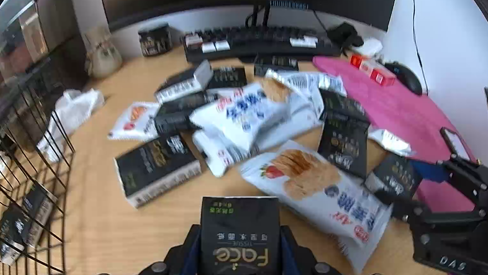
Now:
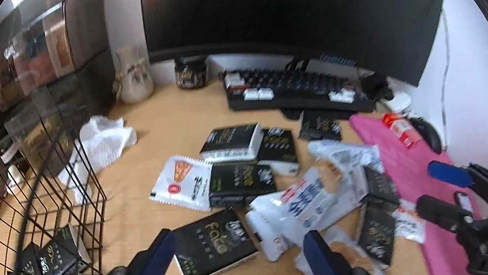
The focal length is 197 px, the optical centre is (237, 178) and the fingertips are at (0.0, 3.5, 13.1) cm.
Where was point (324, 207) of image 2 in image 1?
[267, 112]
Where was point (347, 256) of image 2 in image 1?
[301, 162]
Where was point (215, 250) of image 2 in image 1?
[155, 164]
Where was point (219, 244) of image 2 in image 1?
[159, 158]
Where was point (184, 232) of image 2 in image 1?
[128, 154]
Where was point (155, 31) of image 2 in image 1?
[112, 3]
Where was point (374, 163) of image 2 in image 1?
[334, 87]
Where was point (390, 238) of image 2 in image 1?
[360, 150]
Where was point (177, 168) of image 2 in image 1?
[133, 111]
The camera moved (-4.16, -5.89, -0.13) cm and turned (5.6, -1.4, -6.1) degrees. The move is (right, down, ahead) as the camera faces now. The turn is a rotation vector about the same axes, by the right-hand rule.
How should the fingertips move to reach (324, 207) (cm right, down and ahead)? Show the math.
Match in image 1: (267, 112)
Lens distortion: small
Without the rotation = (267, 112) rotated by (-5.6, 1.4, 6.1) degrees = (277, 136)
Shift in y = 136 - 207 = -71 px
Pixels from centre = 136 - 178 = -42 px
Depth = (focal length × move down - pixels from centre × move ahead) / shift = (197 × (-5.89) - (-42) × (-0.13)) / (-71) = (-1160.33 - 5.46) / (-71) = -1165.79 / (-71) = 16.4 cm
Right of the camera ≈ 7.9 cm
Down from the camera ≈ 2.6 cm
Offset = (right, down, depth) - fingertips = (7.9, 2.6, 16.4) - (0.0, 3.5, 13.1) = (7.9, -0.9, 3.3) cm
Between the fingers? no
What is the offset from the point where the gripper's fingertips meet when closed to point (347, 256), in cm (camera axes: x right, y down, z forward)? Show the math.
Match in image 1: (301, 162)
Lens distortion: too large to triangulate
Depth ≈ 13.8 cm
Right of the camera ≈ 9.2 cm
Down from the camera ≈ 6.6 cm
Offset = (right, down, depth) - fingertips = (9.2, 6.6, 13.8) - (0.0, 3.5, 13.1) = (9.2, 3.1, 0.7) cm
Between the fingers? no
